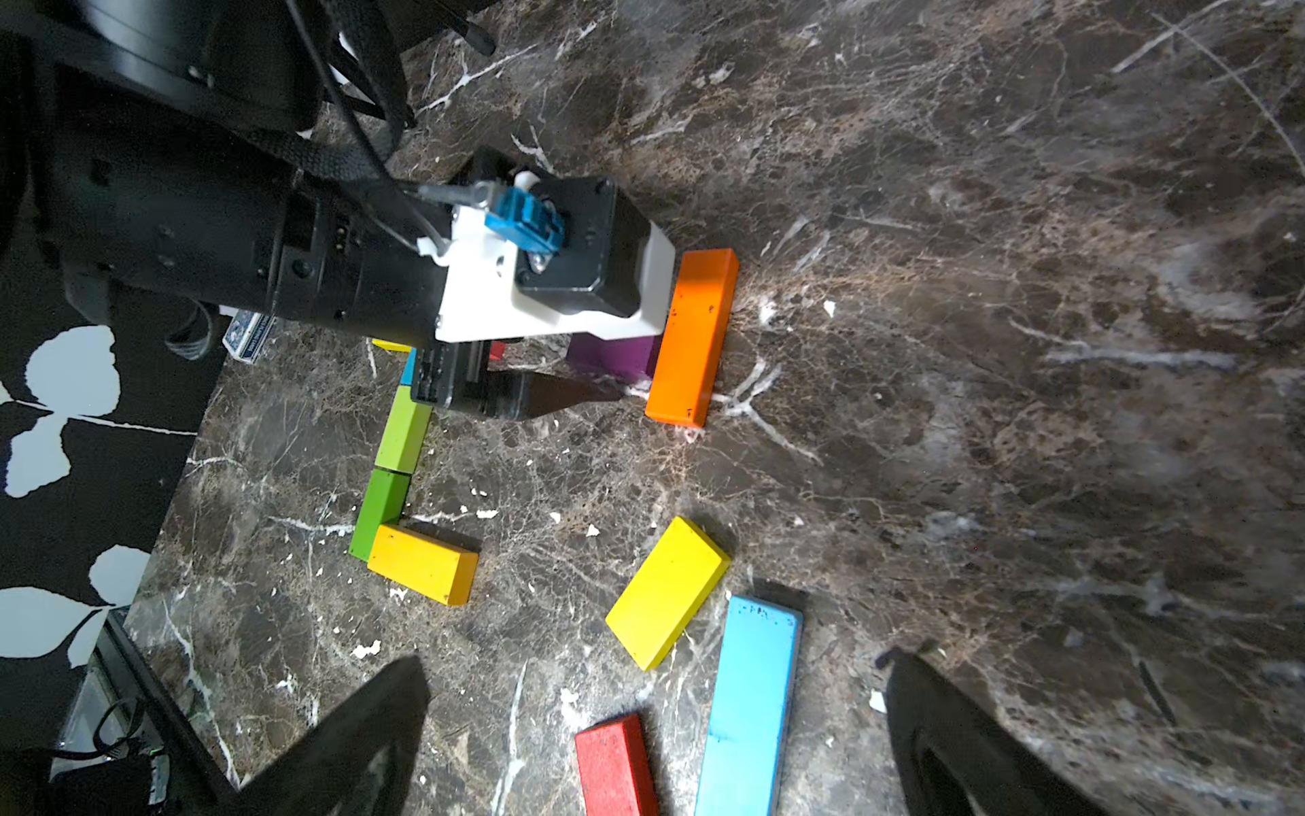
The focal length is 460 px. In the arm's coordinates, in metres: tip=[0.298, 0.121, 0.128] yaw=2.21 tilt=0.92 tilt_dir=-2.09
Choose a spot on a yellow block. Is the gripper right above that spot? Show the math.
Yellow block: pixel (686, 565)
Where the gripper would land: (774, 643)
Gap right in the image ≈ -0.037 m
Gap up in the image ≈ 0.029 m
Image right, in the arm's axes = (cos(yaw), sin(yaw)) = (cos(2.21), sin(2.21)) = (-0.597, 0.803)
Image up, in the arm's axes = (-sin(yaw), cos(yaw)) = (-0.803, -0.597)
Move = gap right × image right + gap up × image up = -0.037 × (-0.597, 0.803) + 0.029 × (-0.803, -0.597) = (-0.001, -0.047) m
Goal = tip + move = (0.298, 0.121) + (-0.001, -0.047) = (0.297, 0.074) m
Distance to move = √((-0.001)² + (-0.047)²) = 0.047 m
Lined up (within 0.02 m)? 0.047 ≥ 0.02, so no
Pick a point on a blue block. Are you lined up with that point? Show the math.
Blue block: pixel (758, 647)
Where the gripper would land: (774, 643)
Gap right in the image ≈ -0.006 m
Gap up in the image ≈ -0.002 m
Image right, in the arm's axes = (cos(yaw), sin(yaw)) = (cos(2.21), sin(2.21)) = (-0.597, 0.803)
Image up, in the arm's axes = (-sin(yaw), cos(yaw)) = (-0.803, -0.597)
Move = gap right × image right + gap up × image up = -0.006 × (-0.597, 0.803) + (-0.002) × (-0.803, -0.597) = (0.005, -0.004) m
Goal = tip + move = (0.298, 0.121) + (0.005, -0.004) = (0.303, 0.117) m
Distance to move = √(0.005² + (-0.004)²) = 0.006 m
Lined up (within 0.02 m)? 0.006 < 0.02, so yes
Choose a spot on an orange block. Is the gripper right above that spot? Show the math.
Orange block: pixel (709, 267)
Where the gripper would land: (774, 643)
Gap right in the image ≈ -0.016 m
Gap up in the image ≈ 0.169 m
Image right, in the arm's axes = (cos(yaw), sin(yaw)) = (cos(2.21), sin(2.21)) = (-0.597, 0.803)
Image up, in the arm's axes = (-sin(yaw), cos(yaw)) = (-0.803, -0.597)
Move = gap right × image right + gap up × image up = -0.016 × (-0.597, 0.803) + 0.169 × (-0.803, -0.597) = (-0.126, -0.114) m
Goal = tip + move = (0.298, 0.121) + (-0.126, -0.114) = (0.172, 0.007) m
Distance to move = √((-0.126)² + (-0.114)²) = 0.170 m
Lined up (within 0.02 m)? 0.170 ≥ 0.02, so no
